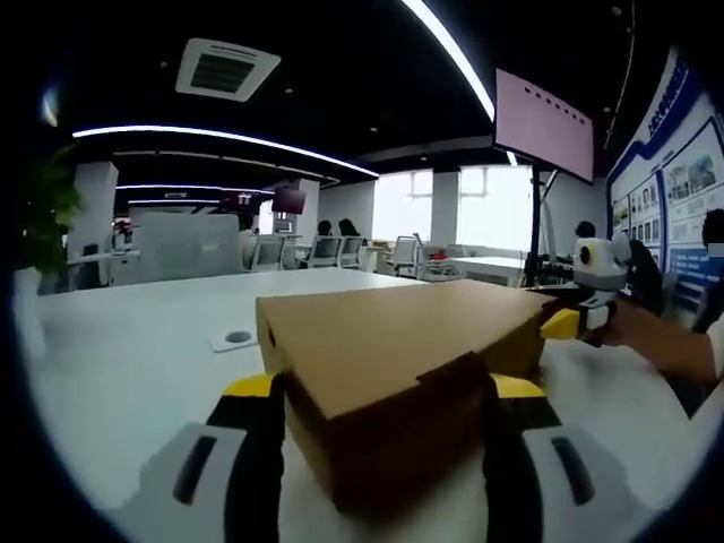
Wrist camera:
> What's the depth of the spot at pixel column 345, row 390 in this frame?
78mm.
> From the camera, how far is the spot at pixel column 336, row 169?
5301mm.
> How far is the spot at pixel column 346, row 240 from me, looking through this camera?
3221mm.
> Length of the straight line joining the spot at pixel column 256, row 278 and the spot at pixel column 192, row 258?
284mm.
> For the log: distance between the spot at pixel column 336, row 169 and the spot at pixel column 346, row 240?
2996mm.
